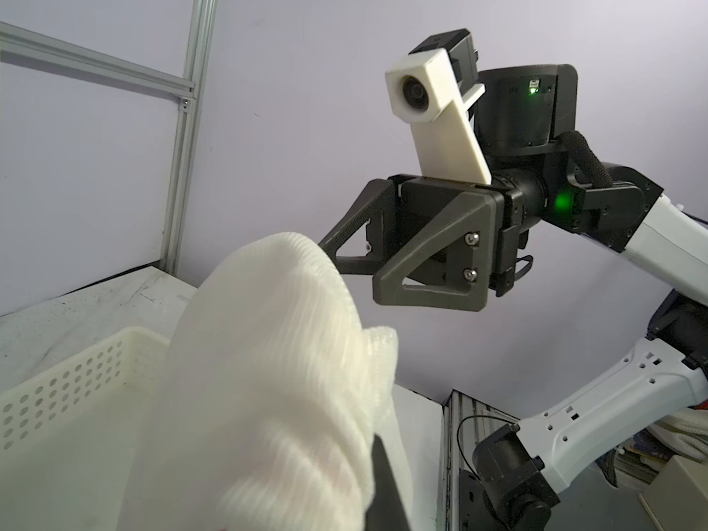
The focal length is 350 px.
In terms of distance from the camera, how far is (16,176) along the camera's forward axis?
1.680 feet

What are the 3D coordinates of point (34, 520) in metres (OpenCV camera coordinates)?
(-0.308, 0.229, 0.352)

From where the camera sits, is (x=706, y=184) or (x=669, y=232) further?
(x=706, y=184)

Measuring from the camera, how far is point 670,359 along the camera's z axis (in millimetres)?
377

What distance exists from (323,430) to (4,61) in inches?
25.09

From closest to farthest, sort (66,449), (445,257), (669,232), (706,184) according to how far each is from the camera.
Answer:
1. (445,257)
2. (669,232)
3. (66,449)
4. (706,184)

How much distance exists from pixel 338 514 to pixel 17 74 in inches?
26.00

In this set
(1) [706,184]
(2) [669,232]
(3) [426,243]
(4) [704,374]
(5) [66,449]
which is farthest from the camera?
(1) [706,184]

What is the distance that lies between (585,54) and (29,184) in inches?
34.65

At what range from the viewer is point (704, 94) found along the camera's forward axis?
534 millimetres

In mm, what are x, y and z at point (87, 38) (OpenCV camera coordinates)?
(-400, -321, 528)

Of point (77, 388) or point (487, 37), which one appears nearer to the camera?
point (77, 388)

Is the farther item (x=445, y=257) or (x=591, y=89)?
(x=591, y=89)

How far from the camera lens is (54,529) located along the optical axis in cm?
35.0

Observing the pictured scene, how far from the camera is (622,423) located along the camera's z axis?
15.27 inches

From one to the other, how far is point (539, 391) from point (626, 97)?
524 mm

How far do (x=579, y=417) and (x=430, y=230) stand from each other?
356mm

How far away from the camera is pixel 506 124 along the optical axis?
0.260 m

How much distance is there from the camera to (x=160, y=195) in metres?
0.786

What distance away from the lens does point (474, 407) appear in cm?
74.4

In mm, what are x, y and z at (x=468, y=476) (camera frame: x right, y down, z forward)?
(180, 309, 564)

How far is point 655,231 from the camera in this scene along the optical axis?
300mm

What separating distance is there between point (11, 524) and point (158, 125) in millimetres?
620
